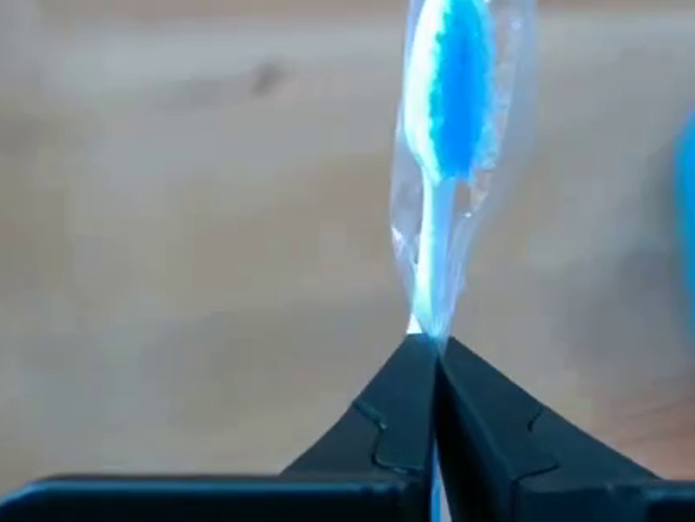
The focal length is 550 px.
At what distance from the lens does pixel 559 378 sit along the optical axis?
0.18 metres

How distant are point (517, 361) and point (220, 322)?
96 millimetres

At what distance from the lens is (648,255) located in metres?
0.19

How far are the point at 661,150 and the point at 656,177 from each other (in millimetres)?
10

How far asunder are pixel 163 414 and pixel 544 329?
12.3cm

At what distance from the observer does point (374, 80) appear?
17.8 cm

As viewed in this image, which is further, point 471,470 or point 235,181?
point 235,181

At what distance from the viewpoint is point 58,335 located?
16.3cm

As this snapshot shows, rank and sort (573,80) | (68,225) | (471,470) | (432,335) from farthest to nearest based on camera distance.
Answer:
1. (573,80)
2. (68,225)
3. (432,335)
4. (471,470)

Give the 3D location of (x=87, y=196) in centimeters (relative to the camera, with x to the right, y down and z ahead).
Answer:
(-7.6, -1.9, 16.6)

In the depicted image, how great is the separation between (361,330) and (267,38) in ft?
0.32

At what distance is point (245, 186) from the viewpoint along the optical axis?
0.17 meters

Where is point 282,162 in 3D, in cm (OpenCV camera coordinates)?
(-2.0, -3.1, 17.3)

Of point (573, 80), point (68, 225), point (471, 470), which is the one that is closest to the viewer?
point (471, 470)

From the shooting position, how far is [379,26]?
0.588 ft

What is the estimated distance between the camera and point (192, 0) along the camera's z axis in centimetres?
17.2

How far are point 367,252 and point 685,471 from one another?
5.36 inches

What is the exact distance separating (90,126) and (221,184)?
41mm

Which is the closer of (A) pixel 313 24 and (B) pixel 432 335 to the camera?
(B) pixel 432 335

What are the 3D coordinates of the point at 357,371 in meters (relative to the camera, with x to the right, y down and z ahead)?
(0.003, 0.035, 0.172)

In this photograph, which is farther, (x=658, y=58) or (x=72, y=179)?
(x=658, y=58)

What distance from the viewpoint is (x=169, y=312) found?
0.546 feet

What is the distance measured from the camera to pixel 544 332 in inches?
7.11
